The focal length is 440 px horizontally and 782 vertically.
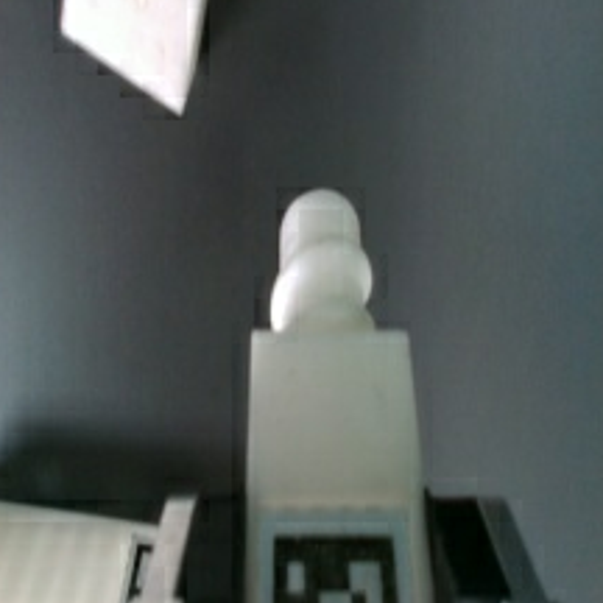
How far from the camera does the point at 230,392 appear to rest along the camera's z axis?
0.177 metres

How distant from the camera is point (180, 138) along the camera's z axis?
0.149 meters

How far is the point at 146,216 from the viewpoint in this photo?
15.5 cm

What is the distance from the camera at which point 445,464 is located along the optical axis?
19.4 cm

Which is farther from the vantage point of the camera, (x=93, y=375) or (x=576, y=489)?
(x=576, y=489)

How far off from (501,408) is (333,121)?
0.102 metres

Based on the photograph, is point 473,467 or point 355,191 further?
point 473,467

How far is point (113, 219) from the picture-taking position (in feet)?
0.507

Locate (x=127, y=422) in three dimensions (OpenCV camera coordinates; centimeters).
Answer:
(-6.9, 2.7, 17.6)

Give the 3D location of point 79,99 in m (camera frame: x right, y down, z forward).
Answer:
(-0.072, -0.037, 0.143)

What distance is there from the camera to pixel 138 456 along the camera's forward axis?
0.181 metres

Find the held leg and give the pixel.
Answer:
(333, 406)

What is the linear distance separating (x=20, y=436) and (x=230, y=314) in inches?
3.45

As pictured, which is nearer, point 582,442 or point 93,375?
point 93,375

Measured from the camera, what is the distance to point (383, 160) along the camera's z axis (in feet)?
0.512

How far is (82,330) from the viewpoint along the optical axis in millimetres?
165

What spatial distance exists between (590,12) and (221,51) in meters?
0.123

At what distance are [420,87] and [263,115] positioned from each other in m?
0.054
